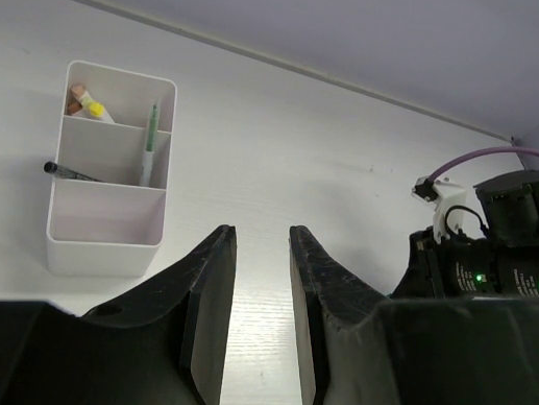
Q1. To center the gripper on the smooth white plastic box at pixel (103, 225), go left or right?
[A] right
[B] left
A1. B

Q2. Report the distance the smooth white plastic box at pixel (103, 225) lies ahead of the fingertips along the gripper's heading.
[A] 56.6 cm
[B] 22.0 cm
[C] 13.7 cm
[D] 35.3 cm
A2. C

